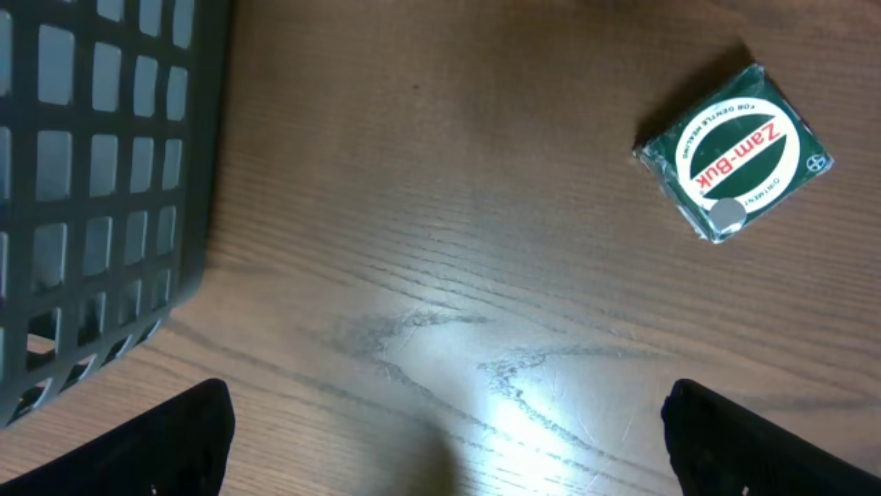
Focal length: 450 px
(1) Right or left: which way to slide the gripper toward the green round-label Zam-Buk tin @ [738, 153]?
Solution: right
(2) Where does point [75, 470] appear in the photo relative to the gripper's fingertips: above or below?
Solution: below
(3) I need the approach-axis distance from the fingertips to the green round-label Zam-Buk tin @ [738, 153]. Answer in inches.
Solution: approx. 5.6 in
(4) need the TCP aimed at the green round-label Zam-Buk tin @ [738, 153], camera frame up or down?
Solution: up
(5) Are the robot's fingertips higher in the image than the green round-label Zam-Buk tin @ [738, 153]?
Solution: no
